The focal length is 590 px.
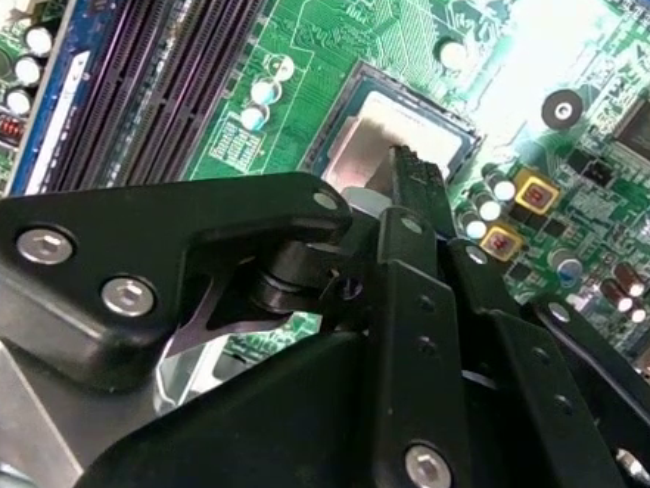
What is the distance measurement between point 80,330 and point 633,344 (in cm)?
19.6

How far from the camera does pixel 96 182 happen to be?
0.566 feet

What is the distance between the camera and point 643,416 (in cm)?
10.0

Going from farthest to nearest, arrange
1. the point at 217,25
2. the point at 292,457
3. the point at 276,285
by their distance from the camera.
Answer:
the point at 217,25 → the point at 276,285 → the point at 292,457

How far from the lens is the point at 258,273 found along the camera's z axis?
0.112 meters

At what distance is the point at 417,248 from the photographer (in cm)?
11.2

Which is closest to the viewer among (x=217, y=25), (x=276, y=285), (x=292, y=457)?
(x=292, y=457)

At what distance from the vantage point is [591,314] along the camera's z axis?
19.8cm

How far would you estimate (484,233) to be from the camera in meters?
0.175

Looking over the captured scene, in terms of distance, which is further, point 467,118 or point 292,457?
point 467,118

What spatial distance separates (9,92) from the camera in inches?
6.04

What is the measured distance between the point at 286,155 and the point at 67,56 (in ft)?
0.208

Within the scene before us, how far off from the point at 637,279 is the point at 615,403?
0.296ft

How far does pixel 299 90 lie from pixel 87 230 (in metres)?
0.097

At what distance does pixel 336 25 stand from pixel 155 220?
9.2 centimetres

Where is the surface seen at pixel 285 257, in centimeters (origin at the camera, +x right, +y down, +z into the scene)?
(-0.7, 0.2, 10.9)

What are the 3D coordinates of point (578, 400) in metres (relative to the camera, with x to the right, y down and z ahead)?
(0.039, 0.024, 0.087)

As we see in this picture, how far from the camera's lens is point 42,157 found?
0.149 meters

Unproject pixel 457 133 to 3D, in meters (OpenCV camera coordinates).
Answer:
(0.038, -0.032, 0.164)

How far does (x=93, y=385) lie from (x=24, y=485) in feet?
0.719

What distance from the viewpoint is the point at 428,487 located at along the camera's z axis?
62 mm

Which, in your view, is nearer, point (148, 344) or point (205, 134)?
point (148, 344)

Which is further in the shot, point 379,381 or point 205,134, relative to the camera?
point 205,134
